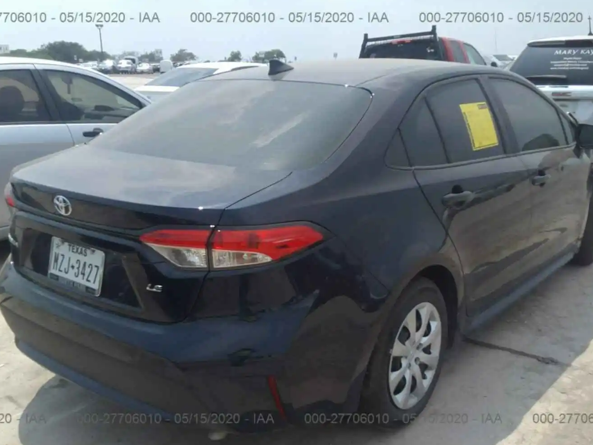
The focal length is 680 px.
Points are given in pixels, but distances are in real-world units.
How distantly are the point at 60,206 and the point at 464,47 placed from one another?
389 inches

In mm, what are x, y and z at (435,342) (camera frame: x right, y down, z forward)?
(678, 586, 3303)

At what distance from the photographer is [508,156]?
3888 millimetres

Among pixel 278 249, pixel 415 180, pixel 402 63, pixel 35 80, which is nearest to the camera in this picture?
pixel 278 249

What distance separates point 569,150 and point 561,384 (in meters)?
1.78

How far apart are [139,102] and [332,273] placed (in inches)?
162

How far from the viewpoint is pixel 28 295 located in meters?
2.95

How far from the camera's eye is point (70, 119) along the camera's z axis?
575cm

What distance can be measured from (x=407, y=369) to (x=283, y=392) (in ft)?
2.78

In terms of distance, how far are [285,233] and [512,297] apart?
81.8 inches

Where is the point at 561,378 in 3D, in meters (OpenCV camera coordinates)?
(1.47, 0.86, 3.74)

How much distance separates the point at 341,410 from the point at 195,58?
3283 cm

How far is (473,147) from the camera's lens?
3.61 meters

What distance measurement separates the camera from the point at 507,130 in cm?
398

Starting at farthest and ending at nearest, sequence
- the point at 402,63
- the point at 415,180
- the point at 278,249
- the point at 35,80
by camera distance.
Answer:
the point at 35,80 → the point at 402,63 → the point at 415,180 → the point at 278,249

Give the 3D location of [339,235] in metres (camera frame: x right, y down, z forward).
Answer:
(0.17, 0.05, 2.65)

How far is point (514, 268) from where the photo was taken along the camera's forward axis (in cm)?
399

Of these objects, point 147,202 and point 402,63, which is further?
point 402,63

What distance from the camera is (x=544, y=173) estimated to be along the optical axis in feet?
13.9

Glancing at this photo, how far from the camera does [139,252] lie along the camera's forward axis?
2.50 meters

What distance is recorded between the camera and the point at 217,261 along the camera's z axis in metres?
2.42

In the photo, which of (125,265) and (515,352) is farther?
(515,352)

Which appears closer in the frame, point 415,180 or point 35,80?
point 415,180
